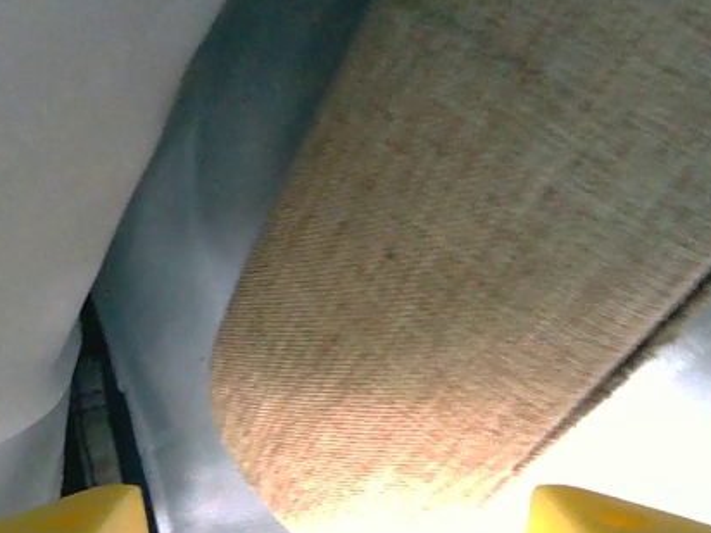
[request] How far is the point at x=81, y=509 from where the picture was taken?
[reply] 8.0 centimeters.
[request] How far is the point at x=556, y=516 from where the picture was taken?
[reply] 8.4 centimeters.
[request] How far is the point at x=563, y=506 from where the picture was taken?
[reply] 8.3 centimeters.
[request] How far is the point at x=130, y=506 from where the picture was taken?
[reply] 8.5 centimeters.
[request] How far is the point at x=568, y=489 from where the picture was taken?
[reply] 8.7 centimeters.
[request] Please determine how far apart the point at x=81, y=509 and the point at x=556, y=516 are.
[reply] approx 5.8 centimeters
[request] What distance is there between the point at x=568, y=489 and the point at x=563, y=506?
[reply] Around 0.4 centimeters.
